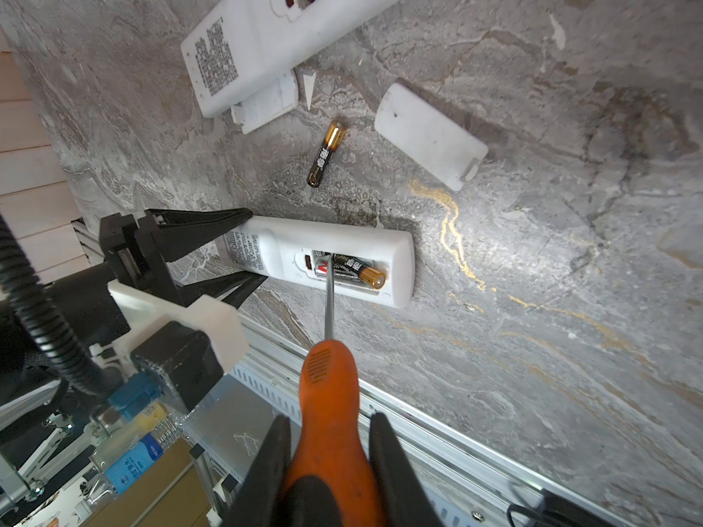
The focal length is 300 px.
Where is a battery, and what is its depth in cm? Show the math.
Position in the image: (334, 135)
Edges: (311, 186), (340, 122)
Apparent span = √((340 - 311)² + (186 - 122)²) = 70 px
True span ≈ 4.3 cm
Depth = focal length × true span / apparent span = 300 × 4.3 / 70 = 18.4 cm
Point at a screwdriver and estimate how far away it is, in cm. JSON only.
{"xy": [329, 457], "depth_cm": 7.0}
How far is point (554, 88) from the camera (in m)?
0.12
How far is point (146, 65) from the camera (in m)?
0.27
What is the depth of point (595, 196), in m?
0.13
